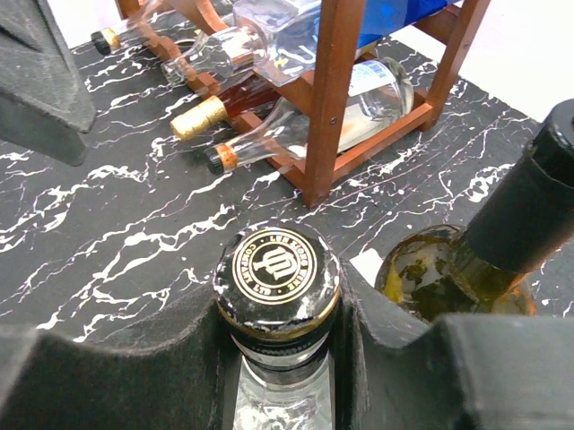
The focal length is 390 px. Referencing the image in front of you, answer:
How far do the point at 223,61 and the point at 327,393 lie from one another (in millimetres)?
257

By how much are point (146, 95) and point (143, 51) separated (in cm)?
10.4

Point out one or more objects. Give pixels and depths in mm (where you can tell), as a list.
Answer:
- green bottle (558, 197): 102 mm
- clear wine bottle (277, 269)

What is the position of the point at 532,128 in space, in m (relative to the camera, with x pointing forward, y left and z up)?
(0.527, -0.347, 0.123)

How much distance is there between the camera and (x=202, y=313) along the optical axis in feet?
0.29

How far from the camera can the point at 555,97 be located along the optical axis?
52.3 centimetres

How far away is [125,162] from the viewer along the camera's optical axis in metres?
0.47

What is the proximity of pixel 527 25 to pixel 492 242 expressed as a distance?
1.737 ft

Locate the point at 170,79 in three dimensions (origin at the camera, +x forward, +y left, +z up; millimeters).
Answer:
(519, 151, 178)

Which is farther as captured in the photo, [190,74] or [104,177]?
[190,74]

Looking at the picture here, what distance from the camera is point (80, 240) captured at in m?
0.41

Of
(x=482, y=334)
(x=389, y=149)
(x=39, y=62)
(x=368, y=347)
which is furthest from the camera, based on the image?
(x=389, y=149)

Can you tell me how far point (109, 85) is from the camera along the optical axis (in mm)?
551

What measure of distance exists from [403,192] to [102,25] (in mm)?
548

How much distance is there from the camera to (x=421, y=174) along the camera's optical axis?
47.2cm

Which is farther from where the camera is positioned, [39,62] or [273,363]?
[39,62]

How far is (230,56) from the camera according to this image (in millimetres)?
301

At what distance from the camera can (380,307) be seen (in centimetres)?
9.1
